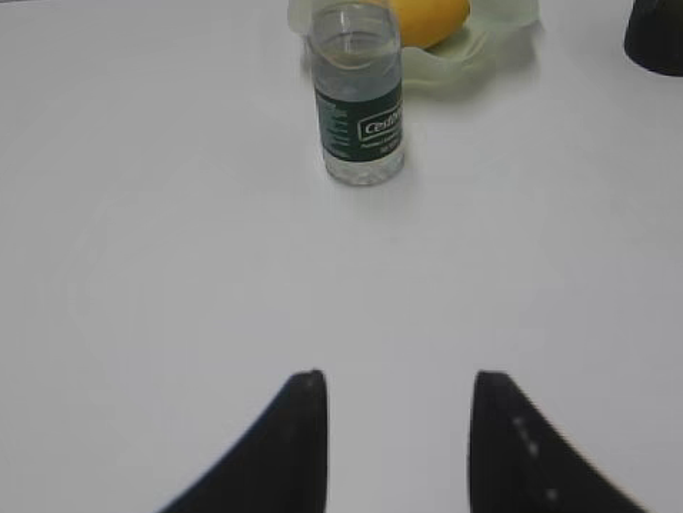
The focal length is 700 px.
**Question:** Please tell me the depth of point <342, 409> as seen from the camera. Report lengths in centimeters. No need to be exact. Leave out the unit.
**Answer:** 38

**Question:** Please tell me the depth of point <363, 232> as seen from the camera. Report lengths in centimeters. No need to be exact. Leave out the unit.
**Answer:** 46

**Question:** Please tell me the depth of point <363, 395> as seen from the camera. Report lengths in centimeters. No need to be exact. Leave out the unit.
**Answer:** 38

**Question:** Please tell me the depth of point <429, 296> as seen from the camera. Report lengths in centimeters. No need to be exact. Leave out the unit.
**Answer:** 42

**Question:** Please tell me the depth of point <647, 39> as seen from the camera. Report lengths in centimeters. No need to be exact. Leave out the unit.
**Answer:** 54

**Question:** Please tell me the depth of point <646, 222> as seen from the camera. Report lengths in centimeters. No need to be exact. Leave out the unit.
**Answer:** 45

**Question:** Give the depth of point <29, 30> relative to the camera. Report lengths in centimeters. No need to be exact. Leave out the unit.
**Answer:** 64

